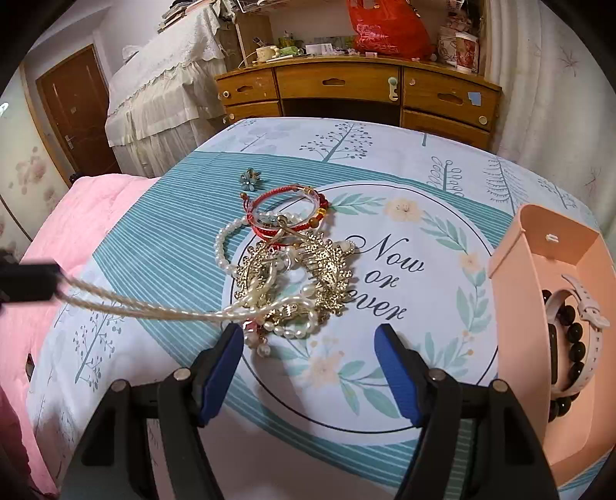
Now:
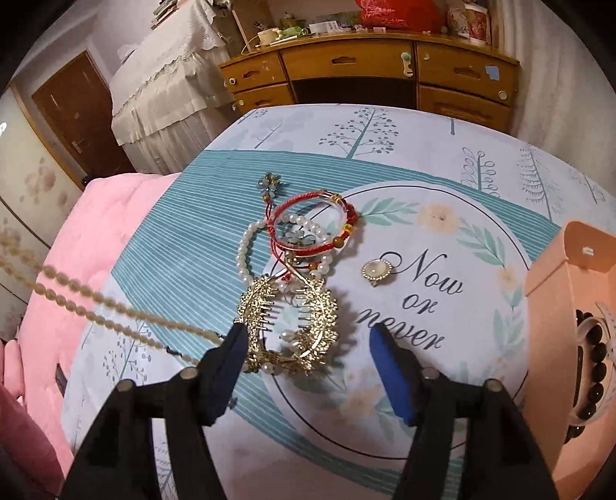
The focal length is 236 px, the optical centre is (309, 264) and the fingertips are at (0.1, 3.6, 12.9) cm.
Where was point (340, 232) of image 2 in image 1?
[314, 214]
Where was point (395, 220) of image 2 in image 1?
[362, 211]
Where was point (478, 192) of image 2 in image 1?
[442, 192]
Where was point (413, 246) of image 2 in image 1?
[377, 231]
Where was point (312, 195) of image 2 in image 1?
[288, 188]
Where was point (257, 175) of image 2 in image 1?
[240, 173]
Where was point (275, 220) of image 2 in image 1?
[253, 210]
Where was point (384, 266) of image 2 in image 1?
[348, 245]
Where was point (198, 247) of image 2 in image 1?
[179, 231]
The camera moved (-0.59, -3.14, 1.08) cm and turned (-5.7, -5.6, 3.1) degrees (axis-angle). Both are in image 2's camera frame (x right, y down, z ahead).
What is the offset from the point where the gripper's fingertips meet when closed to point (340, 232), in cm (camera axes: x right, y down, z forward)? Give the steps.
In image 1: (314, 214)
Lens distortion: small
Corrected for the turn = (314, 214) rotated by (5.7, 5.6, -3.1) degrees = (334, 188)
Disparity in y = 188 - 232 = -44 px
Pixels from centre = 188 - 264 = -76 px
Depth = (focal length × move down - pixels from centre × move ahead) / disparity = (236 × (-3.14) - (-76) × 1.08) / (-44) = (-741.04 - (-82.08)) / (-44) = -658.96 / (-44) = 15.0 cm
Right of the camera = (x - centre x) × depth / focal length = (340 - 309) × 15.0 / 236 = 2.0 cm
Down from the camera = (y - centre y) × depth / focal length = (232 - 264) × 15.0 / 236 = -2.0 cm
Offset = (right, down, depth) - fingertips = (2.0, -2.0, 15.0) - (0.1, 3.6, 12.9) = (1.9, -5.6, 2.1) cm
Between the fingers? no
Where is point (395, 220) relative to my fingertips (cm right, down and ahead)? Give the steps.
In image 1: (362, 211)
Lens distortion: small
Corrected for the turn = (362, 211) rotated by (5.7, 5.6, -3.1) degrees = (385, 180)
Disparity in y = 180 - 220 = -40 px
Pixels from centre = 180 - 264 = -84 px
Depth = (focal length × move down - pixels from centre × move ahead) / disparity = (236 × (-3.14) - (-84) × 1.08) / (-40) = (-741.04 - (-90.72)) / (-40) = -650.32 / (-40) = 16.3 cm
Right of the camera ≈ 6.3 cm
Down from the camera ≈ -3.2 cm
Offset = (right, down, depth) - fingertips = (6.3, -3.2, 16.3) - (0.1, 3.6, 12.9) = (6.2, -6.8, 3.4) cm
Between the fingers? no
